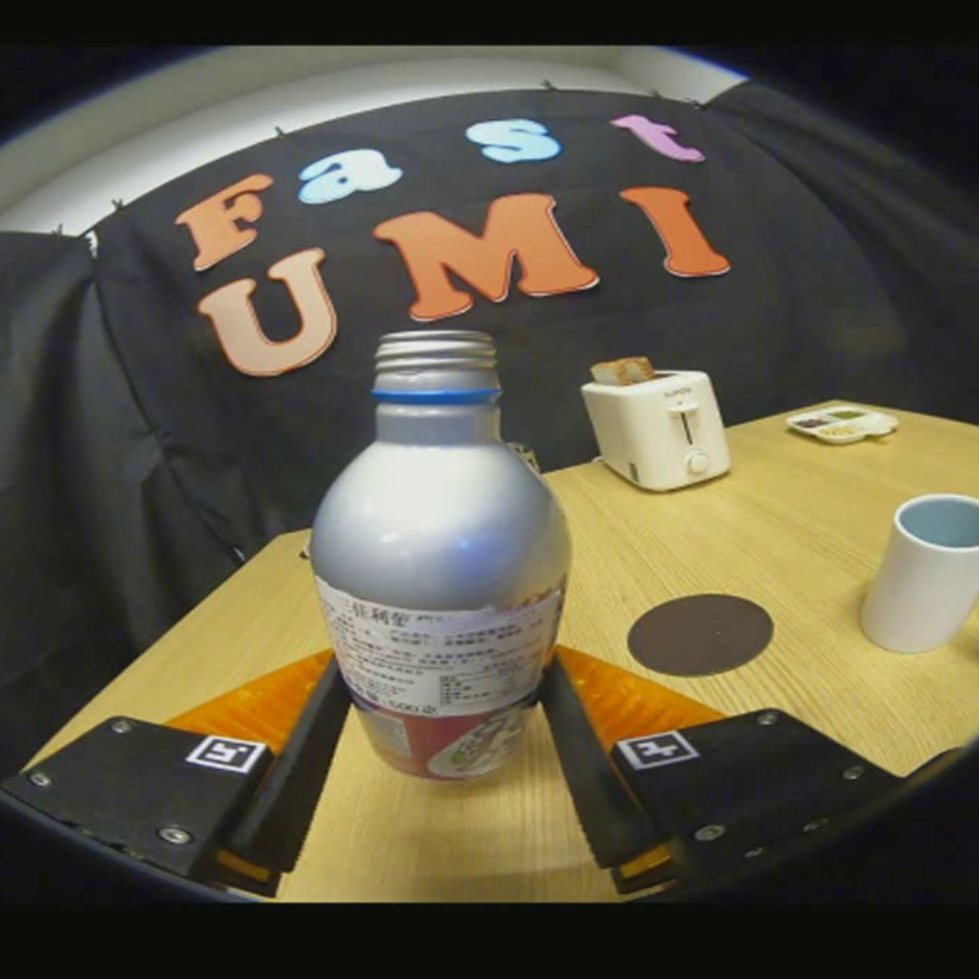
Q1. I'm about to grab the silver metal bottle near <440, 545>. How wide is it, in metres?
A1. 0.061 m

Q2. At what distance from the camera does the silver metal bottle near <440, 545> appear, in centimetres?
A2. 9.1 cm

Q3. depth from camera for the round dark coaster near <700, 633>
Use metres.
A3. 0.234 m

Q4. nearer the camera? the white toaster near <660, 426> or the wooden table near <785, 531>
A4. the wooden table

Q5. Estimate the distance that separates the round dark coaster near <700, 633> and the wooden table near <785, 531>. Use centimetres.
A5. 15.5 cm

